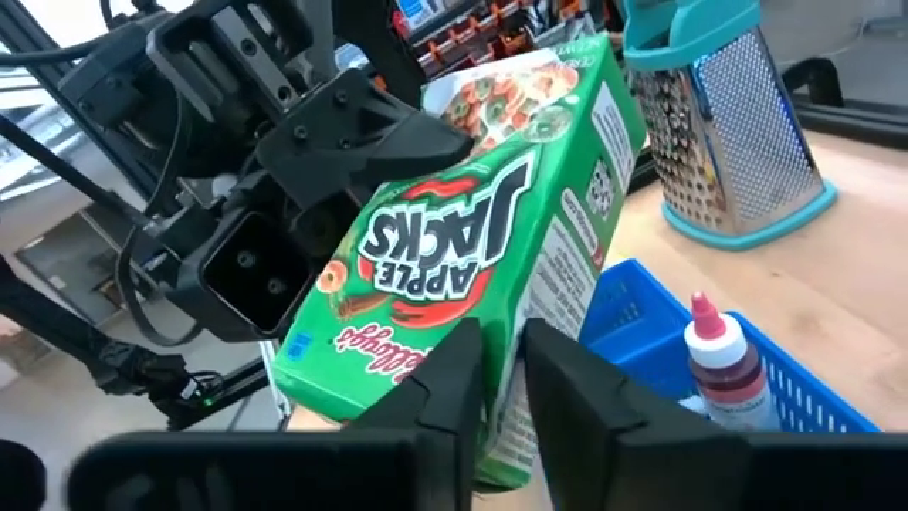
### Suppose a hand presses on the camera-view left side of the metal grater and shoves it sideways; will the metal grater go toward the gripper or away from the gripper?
away from the gripper

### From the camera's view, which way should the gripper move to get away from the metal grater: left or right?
left

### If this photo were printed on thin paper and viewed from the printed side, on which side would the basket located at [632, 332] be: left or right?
right

